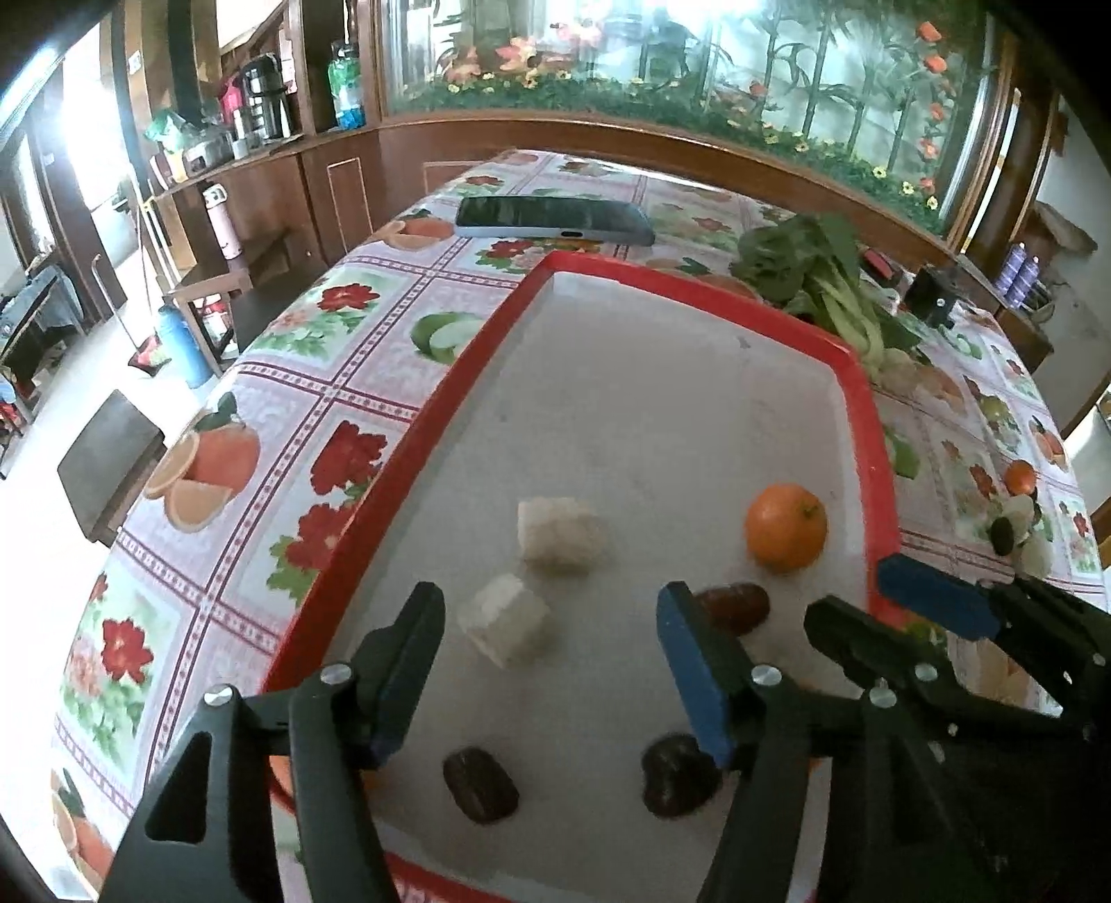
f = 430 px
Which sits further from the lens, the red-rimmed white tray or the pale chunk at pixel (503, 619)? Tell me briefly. The red-rimmed white tray.
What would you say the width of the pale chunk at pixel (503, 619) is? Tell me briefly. Roughly 0.9in.
